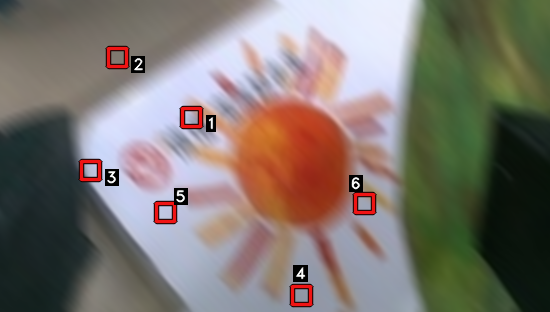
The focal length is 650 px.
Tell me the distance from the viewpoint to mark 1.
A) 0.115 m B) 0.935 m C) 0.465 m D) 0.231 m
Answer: A)
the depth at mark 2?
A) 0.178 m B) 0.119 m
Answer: B)
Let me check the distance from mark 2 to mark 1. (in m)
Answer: 0.019 m
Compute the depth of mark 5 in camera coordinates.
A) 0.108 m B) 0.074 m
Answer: A)
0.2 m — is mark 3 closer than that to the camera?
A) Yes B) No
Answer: A)
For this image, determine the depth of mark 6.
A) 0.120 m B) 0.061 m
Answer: A)
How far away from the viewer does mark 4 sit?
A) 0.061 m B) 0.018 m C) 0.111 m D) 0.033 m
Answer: C)
